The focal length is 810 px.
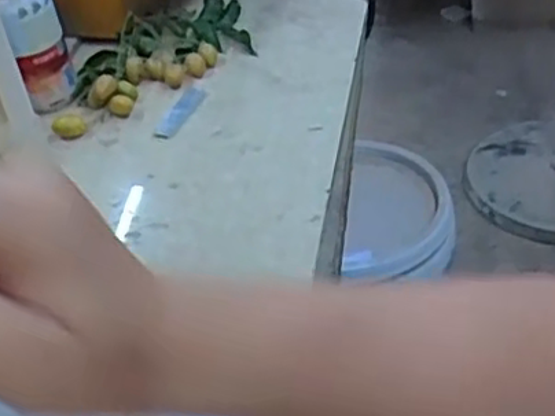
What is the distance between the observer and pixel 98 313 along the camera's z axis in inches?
8.40

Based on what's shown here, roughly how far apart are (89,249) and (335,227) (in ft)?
1.492

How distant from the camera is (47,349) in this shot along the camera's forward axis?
204mm

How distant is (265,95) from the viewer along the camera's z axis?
78.6 cm

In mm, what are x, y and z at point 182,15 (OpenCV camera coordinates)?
(-106, -213, 885)

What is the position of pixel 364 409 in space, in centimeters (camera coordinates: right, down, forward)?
(3.0, 7.0, 28.1)

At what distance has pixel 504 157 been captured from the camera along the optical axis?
1725 mm

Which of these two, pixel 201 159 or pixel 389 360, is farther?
pixel 201 159

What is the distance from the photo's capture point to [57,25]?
30.43 inches

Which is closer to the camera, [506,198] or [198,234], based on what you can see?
[198,234]

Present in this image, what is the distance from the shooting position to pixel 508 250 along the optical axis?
1554 millimetres

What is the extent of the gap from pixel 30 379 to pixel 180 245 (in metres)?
0.424

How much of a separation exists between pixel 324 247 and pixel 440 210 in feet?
1.576

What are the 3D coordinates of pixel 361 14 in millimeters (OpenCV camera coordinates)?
(94, -216, 887)

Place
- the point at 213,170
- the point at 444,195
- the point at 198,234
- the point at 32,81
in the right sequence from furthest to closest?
the point at 444,195, the point at 32,81, the point at 213,170, the point at 198,234

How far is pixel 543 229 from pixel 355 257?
0.684 metres

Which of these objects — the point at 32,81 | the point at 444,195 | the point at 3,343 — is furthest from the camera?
the point at 444,195

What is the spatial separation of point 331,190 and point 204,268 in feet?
0.442

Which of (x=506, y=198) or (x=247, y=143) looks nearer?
(x=247, y=143)

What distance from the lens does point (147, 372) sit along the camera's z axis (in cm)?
22.9

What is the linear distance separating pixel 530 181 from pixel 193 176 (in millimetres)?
1143

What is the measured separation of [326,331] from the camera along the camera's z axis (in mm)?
284

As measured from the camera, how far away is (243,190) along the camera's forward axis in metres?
0.672
